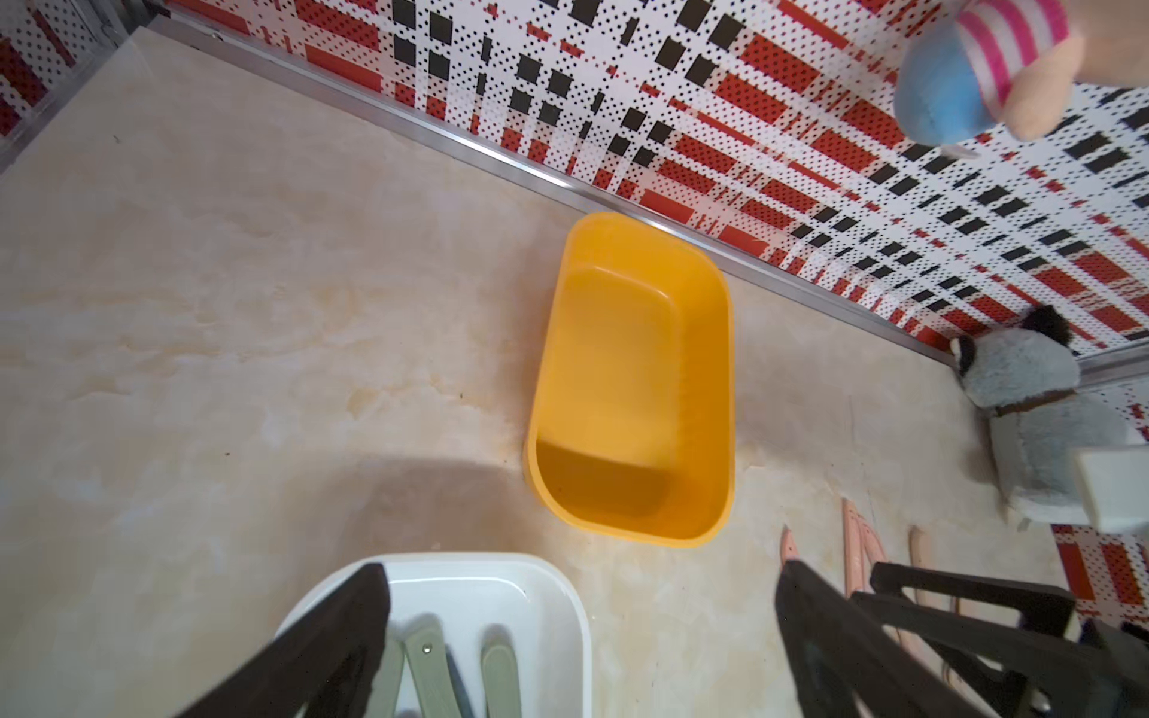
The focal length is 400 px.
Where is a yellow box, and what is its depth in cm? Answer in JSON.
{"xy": [628, 452], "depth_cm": 35.6}
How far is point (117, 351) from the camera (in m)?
0.253
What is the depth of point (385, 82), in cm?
40.1
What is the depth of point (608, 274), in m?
0.404
